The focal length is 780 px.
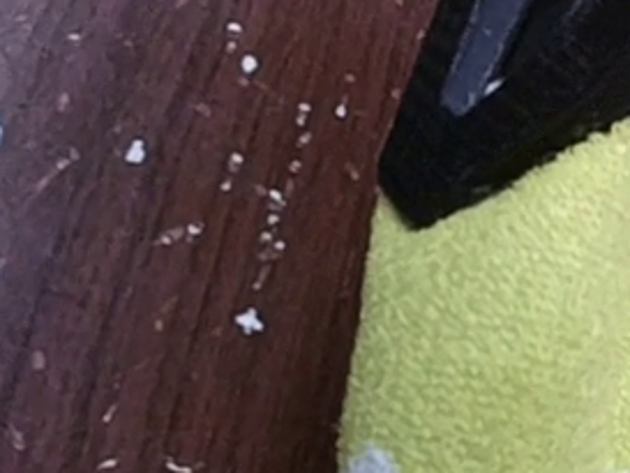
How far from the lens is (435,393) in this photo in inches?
3.47

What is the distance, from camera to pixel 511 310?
89 mm

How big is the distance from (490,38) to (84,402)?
0.238 ft

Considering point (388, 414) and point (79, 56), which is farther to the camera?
point (79, 56)

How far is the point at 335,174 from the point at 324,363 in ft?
0.10

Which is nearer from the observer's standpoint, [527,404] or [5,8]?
[527,404]

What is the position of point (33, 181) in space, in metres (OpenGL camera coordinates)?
(-0.039, 0.008, -0.103)

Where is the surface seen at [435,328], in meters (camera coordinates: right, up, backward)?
(0.014, -0.011, -0.091)

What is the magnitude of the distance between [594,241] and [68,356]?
0.224 feet

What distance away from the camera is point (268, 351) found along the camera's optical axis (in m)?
0.11

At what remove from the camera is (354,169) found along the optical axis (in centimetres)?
12.3

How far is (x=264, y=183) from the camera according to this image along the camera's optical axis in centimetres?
11.6

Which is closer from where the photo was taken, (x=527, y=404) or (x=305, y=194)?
(x=527, y=404)

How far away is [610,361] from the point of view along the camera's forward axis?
0.301ft

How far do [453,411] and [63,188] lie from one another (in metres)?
0.06

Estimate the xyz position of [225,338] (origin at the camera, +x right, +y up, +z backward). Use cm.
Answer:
(-1.3, -1.4, -10.8)

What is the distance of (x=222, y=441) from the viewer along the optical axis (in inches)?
4.11

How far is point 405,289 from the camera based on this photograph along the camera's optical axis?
0.313 ft

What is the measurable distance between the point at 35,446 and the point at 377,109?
7.4cm

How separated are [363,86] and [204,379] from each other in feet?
0.18

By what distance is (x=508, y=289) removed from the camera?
89mm
